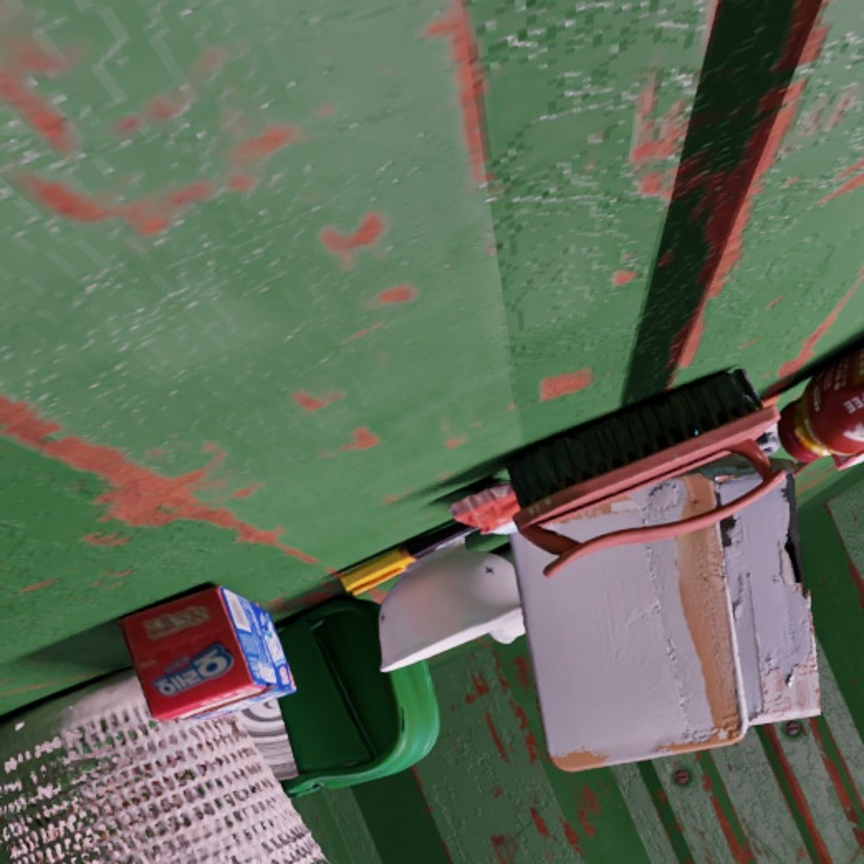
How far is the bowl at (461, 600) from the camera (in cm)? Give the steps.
Opposite edges: (378, 623), (519, 589)
True span across the line of sight ≈ 9.6 cm
Span in the image = √((519 - 378)² + (623 - 589)²) = 145 px
Focal length ≈ 1520 px
Depth = focal length · true span / span in the image = 1520 · 9.6 / 145 = 100.6 cm
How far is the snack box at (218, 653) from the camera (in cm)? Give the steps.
Opposite edges: (137, 676), (276, 630)
True span across the line of sight ≈ 8.2 cm
Span in the image = √((276 - 137)² + (676 - 630)²) = 146 px
Depth = focal length · true span / span in the image = 1520 · 8.2 / 146 = 85.4 cm
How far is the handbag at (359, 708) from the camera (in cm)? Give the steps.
Opposite edges: (349, 597), (349, 786)
True span across the line of sight ≈ 13.5 cm
Span in the image = 786 - 597 = 189 px
Depth = focal length · true span / span in the image = 1520 · 13.5 / 189 = 108.6 cm
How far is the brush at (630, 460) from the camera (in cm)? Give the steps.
Opposite edges: (511, 519), (778, 416)
True span across the line of sight ≈ 15.0 cm
Span in the image = √((778 - 511)² + (519 - 416)²) = 286 px
Depth = focal length · true span / span in the image = 1520 · 15.0 / 286 = 79.7 cm
